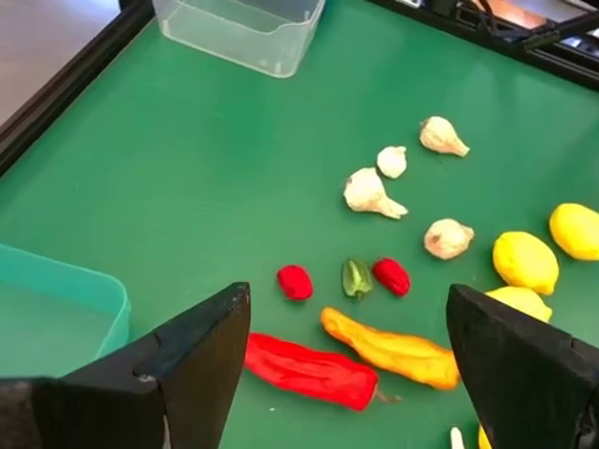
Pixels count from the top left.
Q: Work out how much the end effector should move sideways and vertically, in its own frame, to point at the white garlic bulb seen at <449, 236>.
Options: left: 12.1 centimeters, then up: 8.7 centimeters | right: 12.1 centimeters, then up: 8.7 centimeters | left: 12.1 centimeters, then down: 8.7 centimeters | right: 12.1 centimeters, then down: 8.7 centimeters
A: right: 12.1 centimeters, then down: 8.7 centimeters
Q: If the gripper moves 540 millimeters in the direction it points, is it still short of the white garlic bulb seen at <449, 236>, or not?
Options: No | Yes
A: No
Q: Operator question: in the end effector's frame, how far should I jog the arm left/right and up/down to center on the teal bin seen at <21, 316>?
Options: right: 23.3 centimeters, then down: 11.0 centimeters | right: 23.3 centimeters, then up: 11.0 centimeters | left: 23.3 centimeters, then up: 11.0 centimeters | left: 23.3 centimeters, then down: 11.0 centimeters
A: left: 23.3 centimeters, then down: 11.0 centimeters
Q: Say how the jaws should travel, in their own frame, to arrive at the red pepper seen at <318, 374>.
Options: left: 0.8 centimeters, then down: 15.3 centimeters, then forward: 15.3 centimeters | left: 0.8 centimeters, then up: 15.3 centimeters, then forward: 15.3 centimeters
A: left: 0.8 centimeters, then down: 15.3 centimeters, then forward: 15.3 centimeters
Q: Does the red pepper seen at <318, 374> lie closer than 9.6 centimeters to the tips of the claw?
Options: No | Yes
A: No
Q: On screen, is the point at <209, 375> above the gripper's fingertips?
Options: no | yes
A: no
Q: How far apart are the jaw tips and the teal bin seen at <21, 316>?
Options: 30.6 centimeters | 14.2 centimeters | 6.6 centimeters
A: 30.6 centimeters
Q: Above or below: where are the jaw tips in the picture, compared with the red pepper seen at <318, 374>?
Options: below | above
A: above
